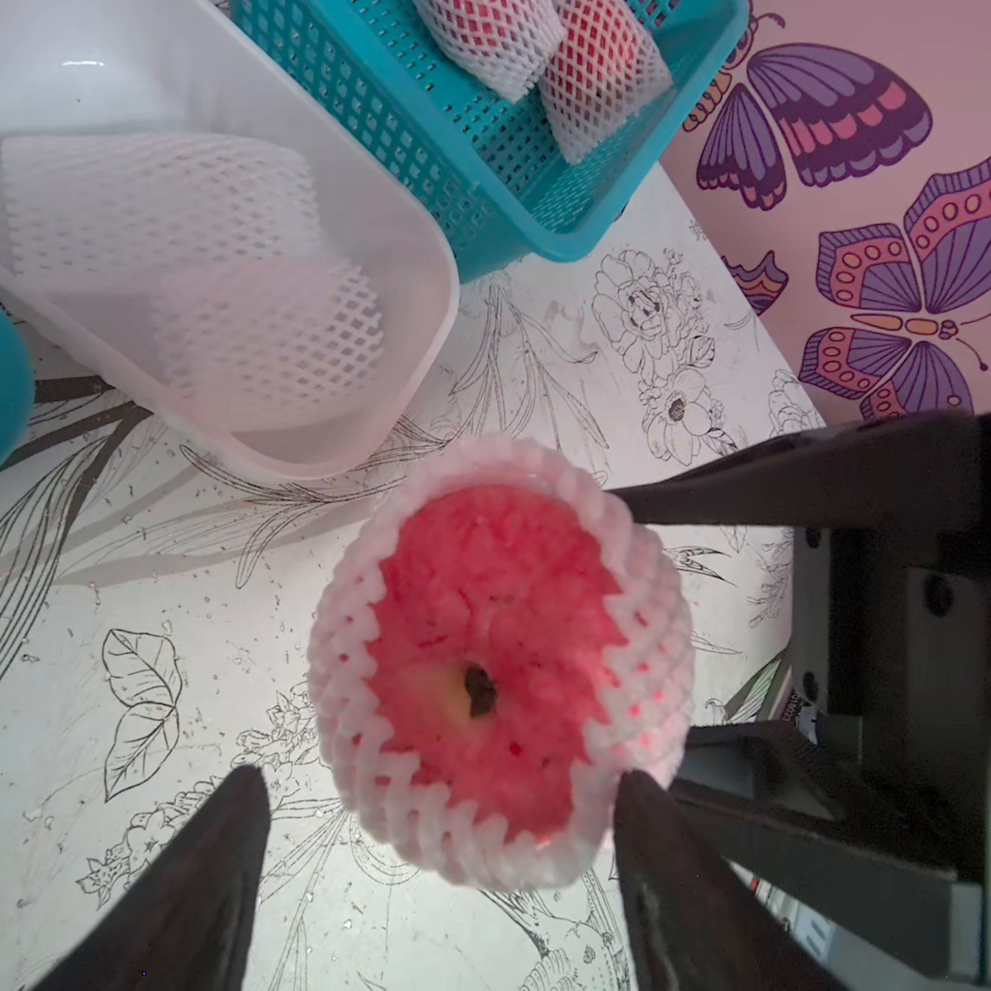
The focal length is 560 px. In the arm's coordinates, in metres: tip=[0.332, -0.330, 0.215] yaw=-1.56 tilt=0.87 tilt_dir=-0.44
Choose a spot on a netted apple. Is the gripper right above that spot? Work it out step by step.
Netted apple: at (485, 653)
Spot straight below the gripper: (437, 796)
Gap right in the picture ≈ 0.005 m
Gap up in the picture ≈ 0.023 m
Picture right, in the arm's axes = (cos(yaw), sin(yaw)) = (cos(-1.56), sin(-1.56)) = (0.011, -1.000)
Picture up, in the arm's axes = (-sin(yaw), cos(yaw)) = (1.000, 0.011)
Move = gap right × picture right + gap up × picture up = 0.005 × (0.011, -1.000) + 0.023 × (1.000, 0.011) = (0.023, -0.005) m
New position = tip + move = (0.332, -0.330) + (0.023, -0.005) = (0.355, -0.335) m
Length of the move = √(0.023² + (-0.005)²) = 0.024 m
Lined up (within 0.02 m)? 0.024 ≥ 0.02, so no
